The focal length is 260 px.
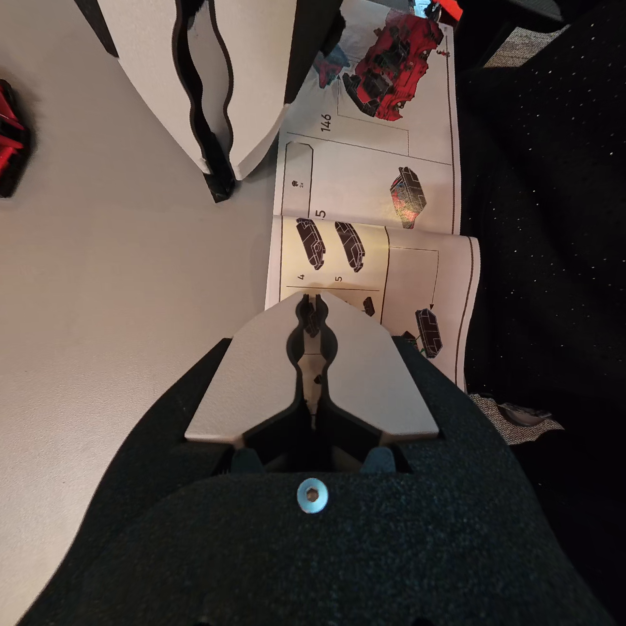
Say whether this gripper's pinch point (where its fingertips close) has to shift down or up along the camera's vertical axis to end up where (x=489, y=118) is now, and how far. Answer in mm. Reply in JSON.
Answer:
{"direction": "up", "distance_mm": 140}

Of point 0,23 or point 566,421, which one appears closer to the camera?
point 0,23

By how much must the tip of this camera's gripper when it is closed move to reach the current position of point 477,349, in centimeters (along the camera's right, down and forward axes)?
(12.8, 3.7, 5.9)

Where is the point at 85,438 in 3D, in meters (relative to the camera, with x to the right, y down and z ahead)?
(-0.115, 0.063, 0.133)

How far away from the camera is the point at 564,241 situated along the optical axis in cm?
17.1

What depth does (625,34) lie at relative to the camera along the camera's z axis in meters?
0.151

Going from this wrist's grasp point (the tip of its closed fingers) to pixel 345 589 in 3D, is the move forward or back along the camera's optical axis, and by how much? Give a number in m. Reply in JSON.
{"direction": "back", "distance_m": 0.105}

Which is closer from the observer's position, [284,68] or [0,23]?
[284,68]

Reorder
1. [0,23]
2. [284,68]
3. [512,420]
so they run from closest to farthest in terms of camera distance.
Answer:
[284,68]
[0,23]
[512,420]

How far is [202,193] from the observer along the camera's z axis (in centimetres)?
15.5

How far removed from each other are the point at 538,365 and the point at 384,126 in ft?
0.659

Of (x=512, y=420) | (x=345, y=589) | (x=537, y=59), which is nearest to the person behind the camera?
(x=345, y=589)

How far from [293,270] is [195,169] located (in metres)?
0.087

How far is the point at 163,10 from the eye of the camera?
8.6 cm

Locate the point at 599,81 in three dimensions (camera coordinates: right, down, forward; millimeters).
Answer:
(173, -140, 159)

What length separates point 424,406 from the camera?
0.232ft

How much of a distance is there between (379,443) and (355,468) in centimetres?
10.2

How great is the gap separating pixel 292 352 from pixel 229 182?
119mm

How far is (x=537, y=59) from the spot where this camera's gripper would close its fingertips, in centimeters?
24.5

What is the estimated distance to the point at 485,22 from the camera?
31.2 cm

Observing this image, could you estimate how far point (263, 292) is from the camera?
0.155 metres

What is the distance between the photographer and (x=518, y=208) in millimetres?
183

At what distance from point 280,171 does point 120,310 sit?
4.80 inches

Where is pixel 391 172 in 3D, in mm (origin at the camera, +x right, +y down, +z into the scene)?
(52, -94, 176)

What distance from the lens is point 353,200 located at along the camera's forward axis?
0.554 feet

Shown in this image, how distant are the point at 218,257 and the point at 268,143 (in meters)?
0.066
